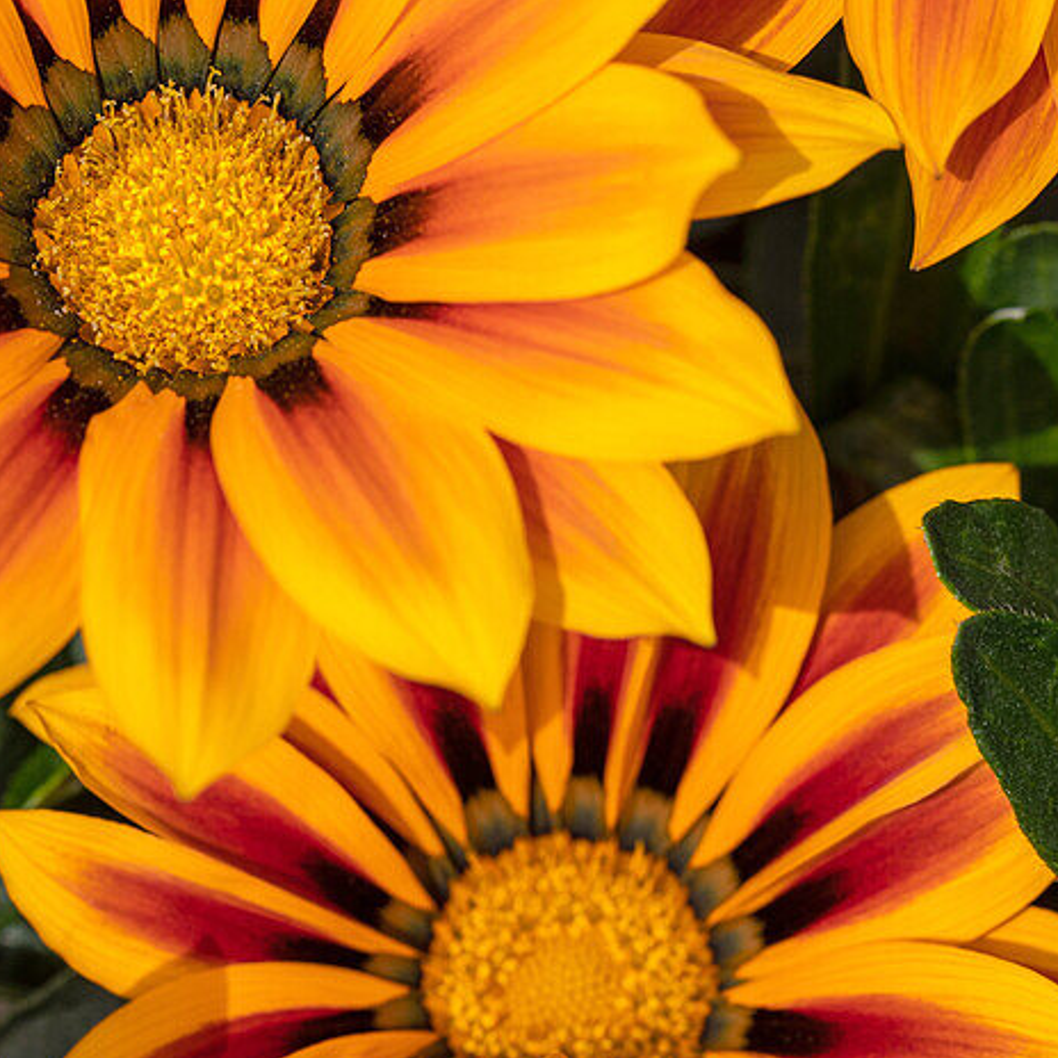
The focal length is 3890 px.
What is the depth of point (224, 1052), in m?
0.237
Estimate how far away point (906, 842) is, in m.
0.245
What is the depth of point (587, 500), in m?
0.221
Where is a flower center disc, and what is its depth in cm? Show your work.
Position in the image: (190, 229)
Edge pixels: (42, 265), (329, 197)
Apparent size = √((329 - 42)² + (265 - 197)²) = 295 px
Real size ≈ 1.8 cm
Depth = focal length × real size / apparent size = 3890 × 1.8 / 295 = 23.7 cm
